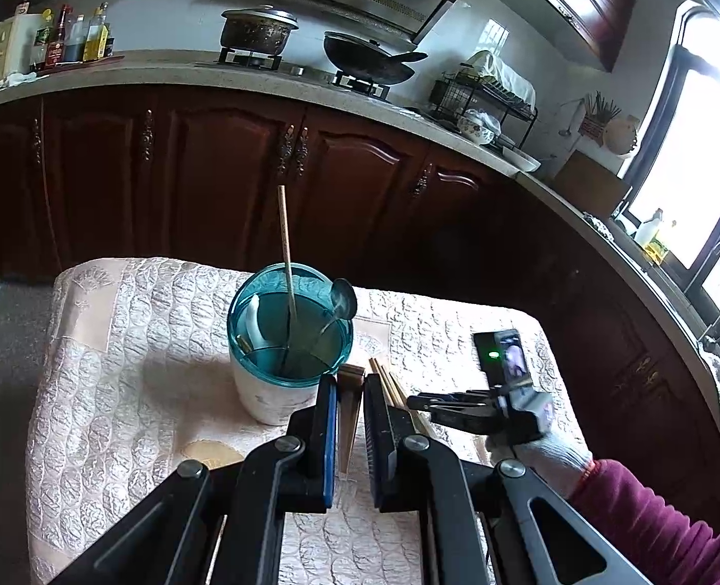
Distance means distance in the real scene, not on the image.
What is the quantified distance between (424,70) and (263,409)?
4.974ft

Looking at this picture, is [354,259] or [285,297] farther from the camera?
[354,259]

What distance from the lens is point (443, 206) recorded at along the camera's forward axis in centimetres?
107.0

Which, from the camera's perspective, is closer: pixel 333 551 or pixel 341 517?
pixel 333 551

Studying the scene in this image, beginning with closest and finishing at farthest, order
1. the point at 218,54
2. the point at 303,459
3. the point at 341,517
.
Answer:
the point at 303,459, the point at 341,517, the point at 218,54

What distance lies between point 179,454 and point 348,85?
1160mm

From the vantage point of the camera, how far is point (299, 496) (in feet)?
0.202

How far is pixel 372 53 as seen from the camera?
765 mm

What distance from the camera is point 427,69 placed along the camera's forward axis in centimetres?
117.7

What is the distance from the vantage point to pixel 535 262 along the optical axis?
0.953m

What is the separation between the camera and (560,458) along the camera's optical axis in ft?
0.778

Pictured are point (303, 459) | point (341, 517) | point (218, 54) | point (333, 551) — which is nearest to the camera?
point (303, 459)

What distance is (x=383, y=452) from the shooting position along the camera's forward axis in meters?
0.075

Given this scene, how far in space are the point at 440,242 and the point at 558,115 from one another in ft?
3.797

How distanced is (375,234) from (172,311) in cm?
82.3

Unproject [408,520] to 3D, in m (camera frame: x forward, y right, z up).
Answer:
(0.282, 0.057, -0.254)

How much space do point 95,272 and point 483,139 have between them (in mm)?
1275

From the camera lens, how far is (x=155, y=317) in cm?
32.9

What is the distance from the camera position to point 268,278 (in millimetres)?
306

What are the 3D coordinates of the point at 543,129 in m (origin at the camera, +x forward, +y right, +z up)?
(1.398, 1.065, 0.943)

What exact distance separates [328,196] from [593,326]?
89.9cm

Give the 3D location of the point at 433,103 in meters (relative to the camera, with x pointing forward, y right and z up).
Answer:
(1.297, 0.363, 0.915)

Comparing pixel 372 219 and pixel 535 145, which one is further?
pixel 535 145
